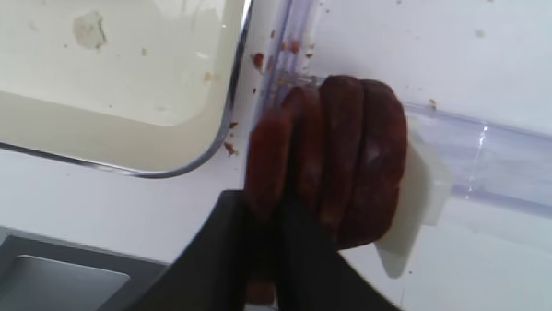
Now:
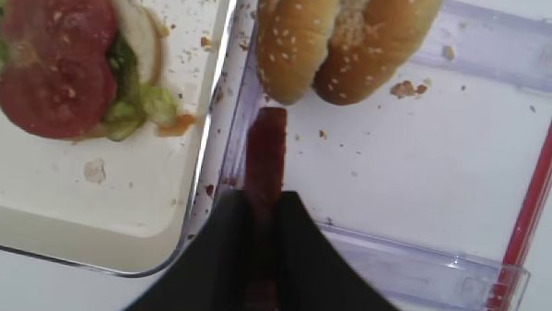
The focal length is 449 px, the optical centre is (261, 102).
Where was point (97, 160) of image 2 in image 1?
[91, 13]
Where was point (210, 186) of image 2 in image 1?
[259, 56]
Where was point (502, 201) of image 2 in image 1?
out of view
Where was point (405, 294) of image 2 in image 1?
[527, 202]
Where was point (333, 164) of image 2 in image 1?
[448, 19]
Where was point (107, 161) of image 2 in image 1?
[106, 16]
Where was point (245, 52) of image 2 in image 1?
out of view
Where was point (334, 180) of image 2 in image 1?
[446, 43]
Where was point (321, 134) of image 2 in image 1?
out of view
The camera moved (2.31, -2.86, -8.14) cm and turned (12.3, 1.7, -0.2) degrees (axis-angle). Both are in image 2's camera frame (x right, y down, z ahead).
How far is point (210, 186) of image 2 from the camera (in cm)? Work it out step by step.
Match in image 1: (259, 56)
Lens distortion: small
With the camera's turn undone = (259, 56) rotated by (-12.3, -1.7, 0.2) degrees = (246, 153)
Disparity in x = 246 - 210 = 36 px
Pixels from centre = 246 - 261 = -15 px
Depth = (focal length * move right - pixels from centre * move ahead) / disparity = (449 * 2.31 - (-15) * (-8.14)) / 36 = (1037.19 - 122.1) / 36 = 915.09 / 36 = 25.4 cm
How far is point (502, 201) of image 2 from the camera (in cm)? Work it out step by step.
Match in image 1: out of view, so can't triangulate
Depth ≈ 25.0 cm
